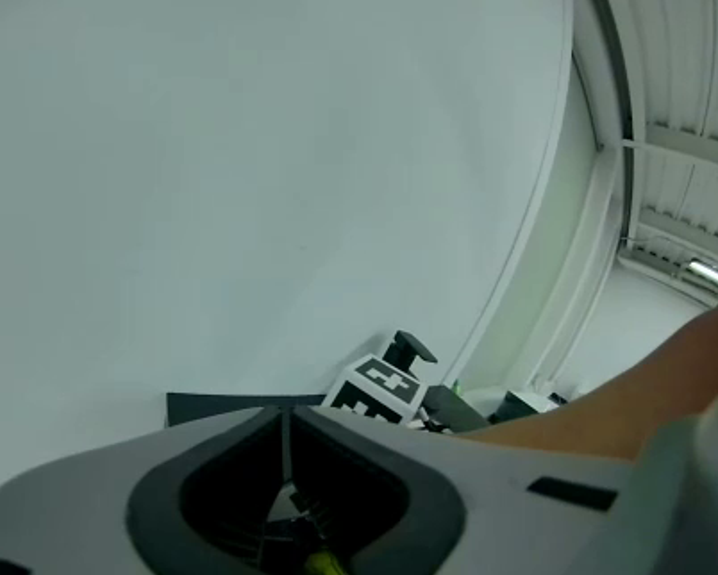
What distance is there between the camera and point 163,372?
1.045ft

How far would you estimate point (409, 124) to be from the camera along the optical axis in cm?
41.2

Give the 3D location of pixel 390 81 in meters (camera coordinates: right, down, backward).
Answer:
(0.063, -0.312, -0.359)

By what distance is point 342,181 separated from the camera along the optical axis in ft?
1.244

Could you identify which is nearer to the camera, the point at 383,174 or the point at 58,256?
the point at 58,256

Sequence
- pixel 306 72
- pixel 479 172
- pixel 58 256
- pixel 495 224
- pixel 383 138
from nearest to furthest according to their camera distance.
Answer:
pixel 58 256
pixel 306 72
pixel 383 138
pixel 479 172
pixel 495 224

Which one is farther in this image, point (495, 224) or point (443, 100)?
point (495, 224)

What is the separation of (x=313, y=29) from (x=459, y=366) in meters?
0.963

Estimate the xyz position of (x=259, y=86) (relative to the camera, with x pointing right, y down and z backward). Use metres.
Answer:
(-0.105, -0.242, -0.259)

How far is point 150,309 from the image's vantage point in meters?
0.279

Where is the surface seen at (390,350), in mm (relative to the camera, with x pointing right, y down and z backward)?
(68, 132, -572)

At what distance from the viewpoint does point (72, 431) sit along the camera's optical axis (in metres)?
0.245

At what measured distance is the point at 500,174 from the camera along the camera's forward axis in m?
0.632

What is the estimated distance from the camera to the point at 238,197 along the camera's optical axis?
0.980 feet

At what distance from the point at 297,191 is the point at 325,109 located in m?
0.120

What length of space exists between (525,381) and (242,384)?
7.841 feet

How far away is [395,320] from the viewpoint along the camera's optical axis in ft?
1.936

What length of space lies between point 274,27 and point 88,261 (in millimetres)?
366

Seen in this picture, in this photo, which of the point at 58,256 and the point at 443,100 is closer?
the point at 58,256

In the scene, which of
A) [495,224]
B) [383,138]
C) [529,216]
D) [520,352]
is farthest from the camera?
[520,352]

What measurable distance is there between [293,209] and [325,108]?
14.7 cm

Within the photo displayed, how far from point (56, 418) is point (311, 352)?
0.452 metres

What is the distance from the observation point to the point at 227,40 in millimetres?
213
